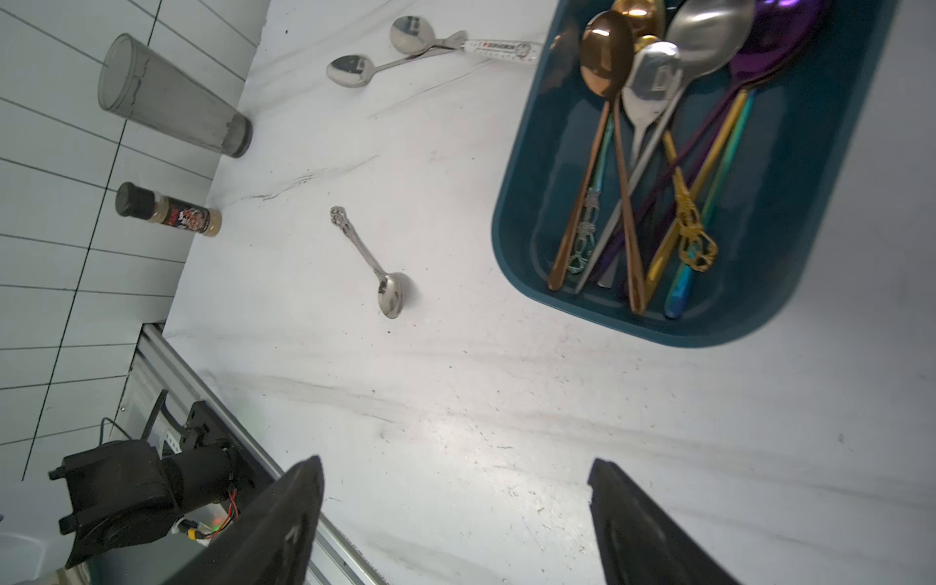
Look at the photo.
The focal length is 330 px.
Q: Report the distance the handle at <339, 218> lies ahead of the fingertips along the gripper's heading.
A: Roughly 12.3 in ahead of the tips.
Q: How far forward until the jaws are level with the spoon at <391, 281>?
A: The spoon at <391, 281>: 9.0 in.
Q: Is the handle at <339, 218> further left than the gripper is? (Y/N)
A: Y
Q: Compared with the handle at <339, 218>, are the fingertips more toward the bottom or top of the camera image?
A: The fingertips are closer to the bottom edge than the handle at <339, 218>.
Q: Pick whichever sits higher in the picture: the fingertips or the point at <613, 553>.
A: In the picture, the fingertips appear higher than the point at <613, 553>.
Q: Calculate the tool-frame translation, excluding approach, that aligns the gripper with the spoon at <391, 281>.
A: You'd move 2.5 in left and 1.8 in down.
